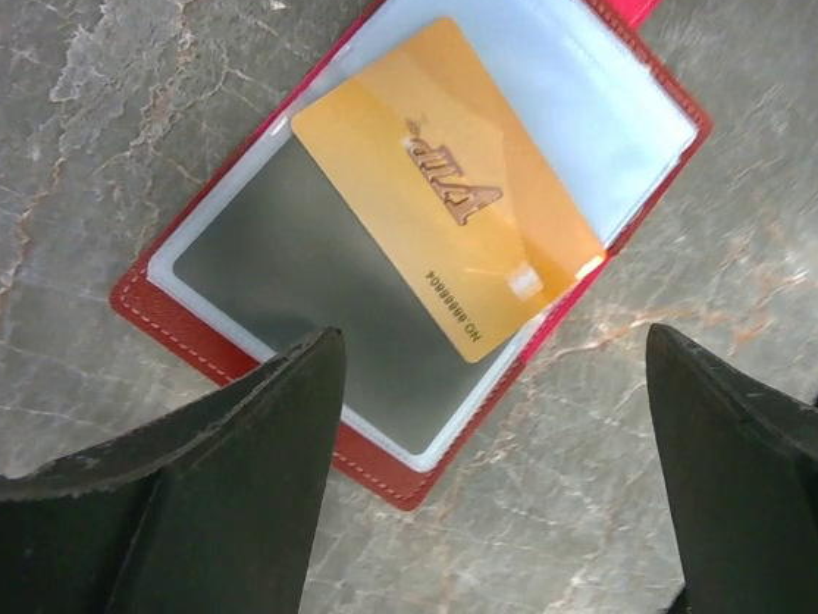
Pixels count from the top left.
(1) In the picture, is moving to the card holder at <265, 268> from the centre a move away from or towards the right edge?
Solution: away from
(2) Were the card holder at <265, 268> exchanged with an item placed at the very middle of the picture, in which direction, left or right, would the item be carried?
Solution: left
